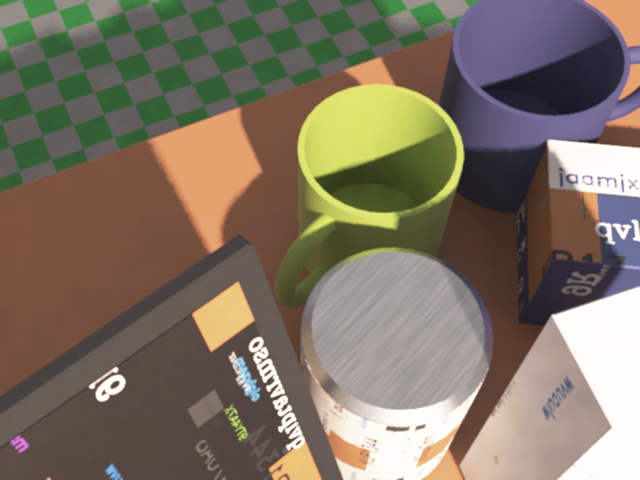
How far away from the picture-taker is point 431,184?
44.1 cm

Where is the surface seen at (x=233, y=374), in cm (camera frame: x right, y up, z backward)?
(-2.8, -4.3, -26.5)

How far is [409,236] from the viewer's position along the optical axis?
1.265 ft

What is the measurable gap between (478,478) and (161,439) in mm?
173

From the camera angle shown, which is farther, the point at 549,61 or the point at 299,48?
the point at 299,48

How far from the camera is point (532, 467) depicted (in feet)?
0.994

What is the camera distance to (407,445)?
1.063 feet

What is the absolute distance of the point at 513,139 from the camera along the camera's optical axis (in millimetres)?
416

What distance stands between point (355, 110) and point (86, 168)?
16.9 cm

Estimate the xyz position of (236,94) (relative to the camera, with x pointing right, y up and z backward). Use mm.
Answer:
(-161, 280, -1592)

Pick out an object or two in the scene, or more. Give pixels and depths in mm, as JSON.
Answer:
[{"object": "mug", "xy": [369, 173], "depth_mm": 467}]

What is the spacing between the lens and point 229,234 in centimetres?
46.2

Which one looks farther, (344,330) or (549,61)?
(549,61)

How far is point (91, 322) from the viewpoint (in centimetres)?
43.4

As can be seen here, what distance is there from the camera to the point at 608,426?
9.23 inches

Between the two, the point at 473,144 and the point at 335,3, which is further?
the point at 335,3

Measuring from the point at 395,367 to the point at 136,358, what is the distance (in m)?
0.108

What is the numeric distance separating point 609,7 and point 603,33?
0.437ft
